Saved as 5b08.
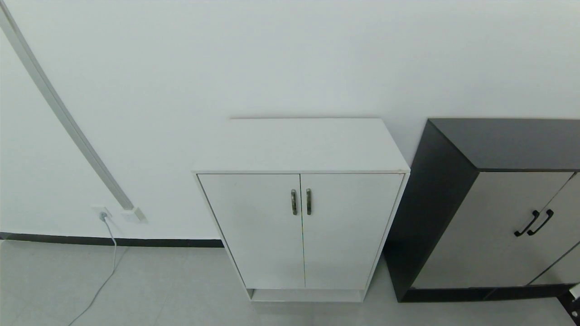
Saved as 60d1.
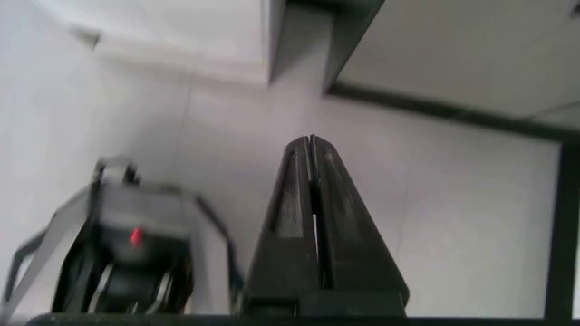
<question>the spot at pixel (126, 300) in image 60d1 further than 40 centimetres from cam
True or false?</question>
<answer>true</answer>
